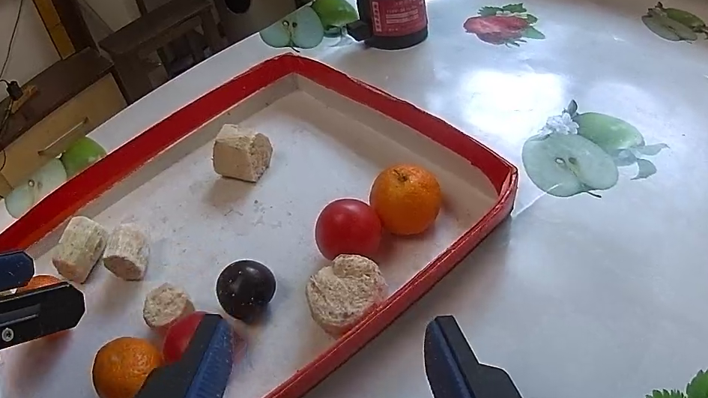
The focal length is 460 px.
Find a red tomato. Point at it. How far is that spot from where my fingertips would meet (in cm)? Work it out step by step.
Where the fingertips would meet: at (328, 334), depth ≈ 12.9 cm
Red tomato: at (348, 222), depth ≈ 20.3 cm
Ahead = object depth − fingertip depth = 20.3 − 12.9 = 7.4 cm
Right of the fingertips ≈ 0.9 cm
Down from the fingertips ≈ -2.9 cm
Total distance = √(ahead² + right² + down²) = √(7.4² + 0.9² + (-2.9)²) = 8.0 cm
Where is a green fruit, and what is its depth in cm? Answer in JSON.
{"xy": [565, 166], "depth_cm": 24.1}
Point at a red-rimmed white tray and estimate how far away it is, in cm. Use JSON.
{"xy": [336, 128], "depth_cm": 29.9}
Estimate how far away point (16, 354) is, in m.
0.218
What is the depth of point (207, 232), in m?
0.256
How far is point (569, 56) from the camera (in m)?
0.316
